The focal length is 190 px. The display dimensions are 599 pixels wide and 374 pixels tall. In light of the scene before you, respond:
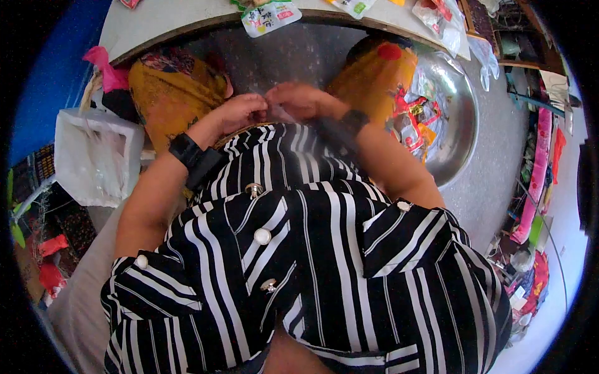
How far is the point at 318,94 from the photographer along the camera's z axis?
0.303 metres

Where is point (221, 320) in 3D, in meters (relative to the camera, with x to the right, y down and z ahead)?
(-0.053, 0.090, 0.098)

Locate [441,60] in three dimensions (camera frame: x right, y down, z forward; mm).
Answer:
(641, -574, 538)

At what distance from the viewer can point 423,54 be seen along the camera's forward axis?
1.905 ft

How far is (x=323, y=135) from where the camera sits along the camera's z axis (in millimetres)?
290

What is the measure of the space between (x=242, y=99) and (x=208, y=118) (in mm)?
68

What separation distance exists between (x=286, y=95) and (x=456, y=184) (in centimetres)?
126.5

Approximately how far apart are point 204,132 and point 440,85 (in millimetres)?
1088

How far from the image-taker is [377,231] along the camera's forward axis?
142mm

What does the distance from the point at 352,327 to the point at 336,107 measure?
0.304 m

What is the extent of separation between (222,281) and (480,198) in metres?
1.800

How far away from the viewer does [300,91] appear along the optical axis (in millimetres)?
305

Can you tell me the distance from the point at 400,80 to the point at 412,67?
5.1 centimetres

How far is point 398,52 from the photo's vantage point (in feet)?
0.814

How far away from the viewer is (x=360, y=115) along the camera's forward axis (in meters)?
0.288

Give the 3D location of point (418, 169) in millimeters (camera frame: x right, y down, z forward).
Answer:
(177, -26, 245)

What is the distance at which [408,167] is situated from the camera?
24.8cm

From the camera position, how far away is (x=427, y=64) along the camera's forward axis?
61.8cm
